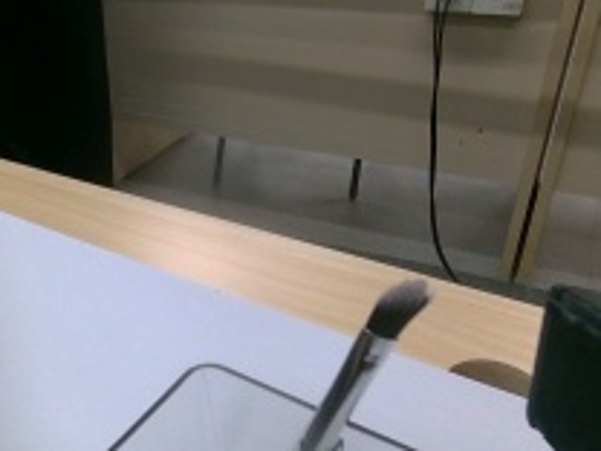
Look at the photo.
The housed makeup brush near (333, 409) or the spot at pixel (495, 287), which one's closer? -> The housed makeup brush near (333, 409)
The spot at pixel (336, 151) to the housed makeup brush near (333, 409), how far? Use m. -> 1.40 metres
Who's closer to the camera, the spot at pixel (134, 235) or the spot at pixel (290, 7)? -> The spot at pixel (134, 235)
